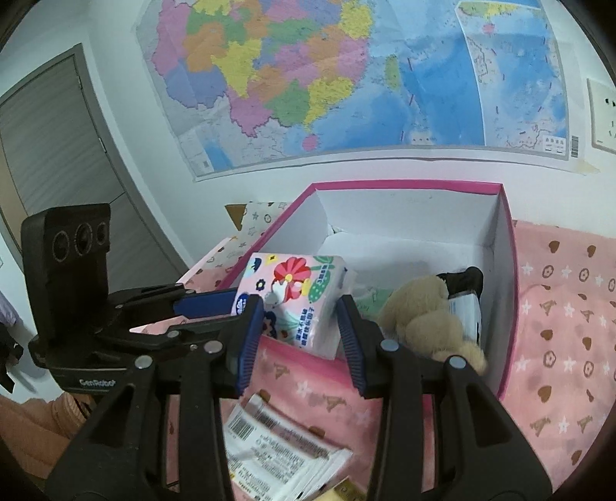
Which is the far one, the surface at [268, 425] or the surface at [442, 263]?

the surface at [442, 263]

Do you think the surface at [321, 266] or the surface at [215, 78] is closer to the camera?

the surface at [321, 266]

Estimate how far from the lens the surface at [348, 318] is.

about 9.9 centimetres

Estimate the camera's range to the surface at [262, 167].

about 48.2 centimetres

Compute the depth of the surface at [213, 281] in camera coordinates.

about 45.3 centimetres

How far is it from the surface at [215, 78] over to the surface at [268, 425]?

about 58.1 centimetres

